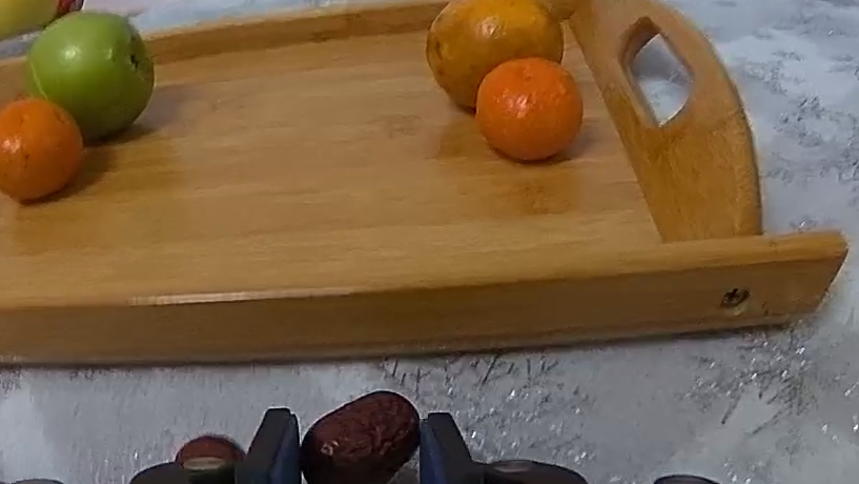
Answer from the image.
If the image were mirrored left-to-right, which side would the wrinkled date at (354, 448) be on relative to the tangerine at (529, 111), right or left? Right.
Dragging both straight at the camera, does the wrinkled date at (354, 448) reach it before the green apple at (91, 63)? Yes.
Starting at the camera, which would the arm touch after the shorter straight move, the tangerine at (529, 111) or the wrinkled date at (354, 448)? The wrinkled date.
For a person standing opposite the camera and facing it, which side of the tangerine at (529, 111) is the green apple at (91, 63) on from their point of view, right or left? Right.
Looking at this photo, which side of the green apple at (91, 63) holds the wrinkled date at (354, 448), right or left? Right.
